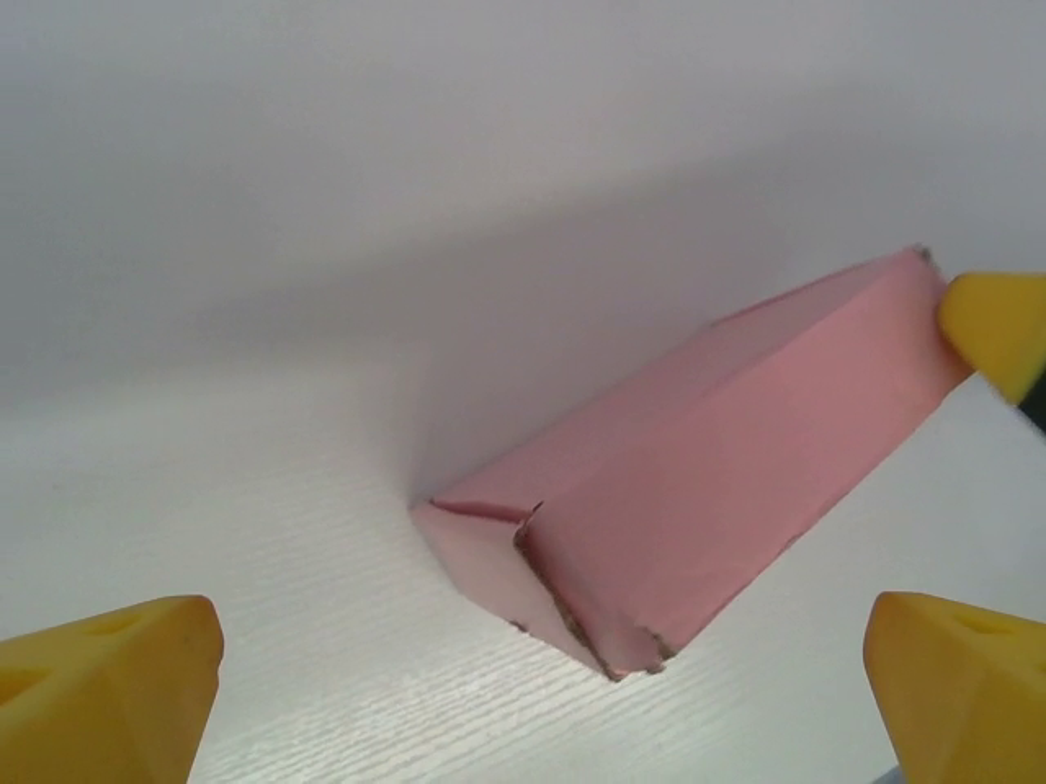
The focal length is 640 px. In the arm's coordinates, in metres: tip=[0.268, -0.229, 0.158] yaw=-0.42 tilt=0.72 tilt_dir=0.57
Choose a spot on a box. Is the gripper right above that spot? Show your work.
Box: pixel (721, 449)
Going straight down, the gripper lands at: (355, 542)
Offset right in the picture ≈ 0.064 m
Offset up in the picture ≈ 0.029 m
Picture right, in the arm's axes = (cos(yaw), sin(yaw)) = (cos(-0.42), sin(-0.42)) = (0.913, -0.408)
Picture up, in the arm's axes = (-sin(yaw), cos(yaw)) = (0.408, 0.913)
Move = offset right × picture right + offset up × picture up = 0.064 × (0.913, -0.408) + 0.029 × (0.408, 0.913) = (0.070, 0.000) m
Goal = tip + move = (0.268, -0.229) + (0.070, 0.000) = (0.338, -0.229) m
Length of the move = √(0.070² + 0.000²) = 0.070 m
Lined up (within 0.02 m)? 0.070 ≥ 0.02, so no
